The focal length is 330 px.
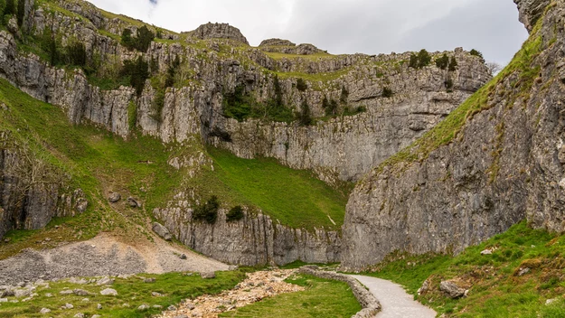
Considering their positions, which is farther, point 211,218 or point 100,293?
point 211,218

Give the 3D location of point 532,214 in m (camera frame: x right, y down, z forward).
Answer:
(16.83, 3.74, 21.84)

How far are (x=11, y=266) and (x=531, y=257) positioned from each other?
5006 cm

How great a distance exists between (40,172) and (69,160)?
1580cm

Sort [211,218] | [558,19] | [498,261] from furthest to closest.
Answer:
1. [211,218]
2. [558,19]
3. [498,261]

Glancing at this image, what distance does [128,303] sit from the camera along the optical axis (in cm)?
2592

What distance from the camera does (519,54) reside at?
1320 inches

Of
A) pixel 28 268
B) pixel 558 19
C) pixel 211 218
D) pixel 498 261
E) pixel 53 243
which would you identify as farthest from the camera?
pixel 211 218

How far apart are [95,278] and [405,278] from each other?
35.1m

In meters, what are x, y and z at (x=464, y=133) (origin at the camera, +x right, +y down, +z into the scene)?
(20.12, -2.85, 36.00)

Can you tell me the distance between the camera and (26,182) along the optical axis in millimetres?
49812

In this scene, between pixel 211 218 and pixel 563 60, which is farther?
pixel 211 218

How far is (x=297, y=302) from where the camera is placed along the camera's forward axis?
91.4ft

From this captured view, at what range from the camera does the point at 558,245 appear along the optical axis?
1650cm

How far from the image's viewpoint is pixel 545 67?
24016 millimetres

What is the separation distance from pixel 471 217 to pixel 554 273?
18168 millimetres

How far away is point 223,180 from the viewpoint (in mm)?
79062

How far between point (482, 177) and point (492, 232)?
574 cm

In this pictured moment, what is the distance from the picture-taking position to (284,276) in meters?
52.2

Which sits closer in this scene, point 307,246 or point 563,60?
point 563,60

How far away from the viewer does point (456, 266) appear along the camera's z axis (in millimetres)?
22547

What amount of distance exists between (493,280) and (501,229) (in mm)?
11248

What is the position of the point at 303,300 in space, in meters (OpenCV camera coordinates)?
(1.81, 12.30, 28.27)
